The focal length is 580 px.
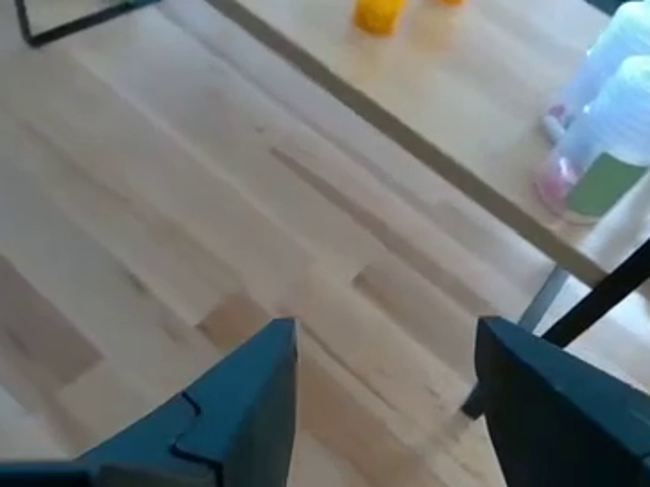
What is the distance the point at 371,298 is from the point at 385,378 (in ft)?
0.179

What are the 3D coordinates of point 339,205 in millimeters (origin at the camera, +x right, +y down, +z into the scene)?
(11, -27, 412)

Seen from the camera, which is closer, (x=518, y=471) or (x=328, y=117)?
(x=518, y=471)

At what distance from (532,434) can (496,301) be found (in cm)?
32.7

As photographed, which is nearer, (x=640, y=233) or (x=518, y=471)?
(x=518, y=471)

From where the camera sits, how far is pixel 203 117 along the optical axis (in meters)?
0.429

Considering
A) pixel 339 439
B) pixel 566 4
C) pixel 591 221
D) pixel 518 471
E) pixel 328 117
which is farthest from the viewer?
pixel 328 117

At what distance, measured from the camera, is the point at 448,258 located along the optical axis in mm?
408

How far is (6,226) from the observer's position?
0.340m

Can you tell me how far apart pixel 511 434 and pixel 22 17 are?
18.47 inches

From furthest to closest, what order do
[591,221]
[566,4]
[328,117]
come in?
[328,117]
[566,4]
[591,221]

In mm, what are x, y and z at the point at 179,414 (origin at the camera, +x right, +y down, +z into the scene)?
(-17, 20, 69)

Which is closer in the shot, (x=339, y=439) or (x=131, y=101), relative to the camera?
(x=339, y=439)

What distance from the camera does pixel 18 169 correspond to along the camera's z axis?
1.196 feet

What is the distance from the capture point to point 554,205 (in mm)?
234

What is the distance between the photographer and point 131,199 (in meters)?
0.371

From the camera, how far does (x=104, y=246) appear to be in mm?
348

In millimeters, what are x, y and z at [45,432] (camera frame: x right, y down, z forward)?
(-134, 91, 281)

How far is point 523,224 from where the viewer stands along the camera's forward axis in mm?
235

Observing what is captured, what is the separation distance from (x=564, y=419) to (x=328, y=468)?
252mm

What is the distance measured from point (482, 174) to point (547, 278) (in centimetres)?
21.2

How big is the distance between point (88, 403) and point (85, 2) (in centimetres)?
33.8

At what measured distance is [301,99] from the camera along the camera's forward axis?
1.533 feet
